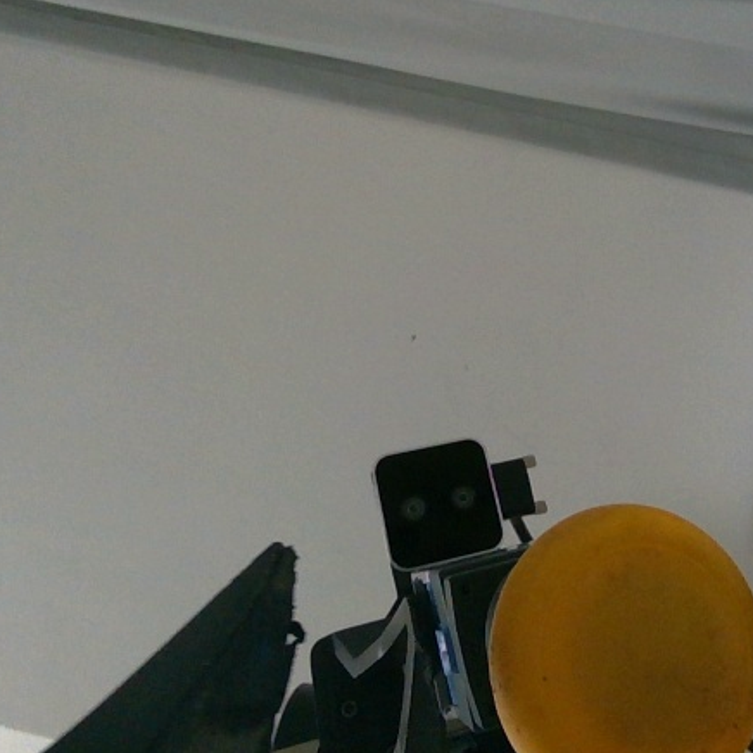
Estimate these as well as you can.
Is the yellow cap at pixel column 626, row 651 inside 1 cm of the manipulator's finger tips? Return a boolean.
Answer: false
